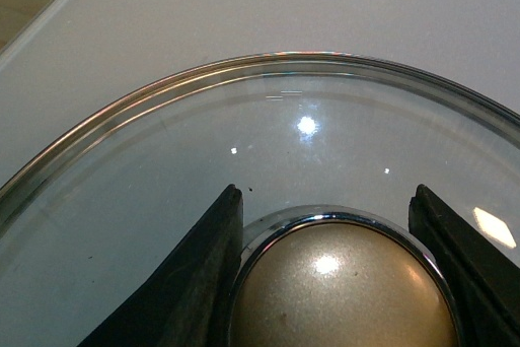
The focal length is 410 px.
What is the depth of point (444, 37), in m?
0.22
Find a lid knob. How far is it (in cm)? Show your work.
Position in the image: (345, 291)
Endpoints: (241, 287), (438, 287)
Apparent span = 438 − 241 = 197 px
True span ≈ 3.6 cm
Distance from the camera = focal length × true span / apparent span = 410 × 3.6 / 197 = 7.5 cm
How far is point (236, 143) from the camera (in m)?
0.18
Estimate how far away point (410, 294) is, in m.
0.07
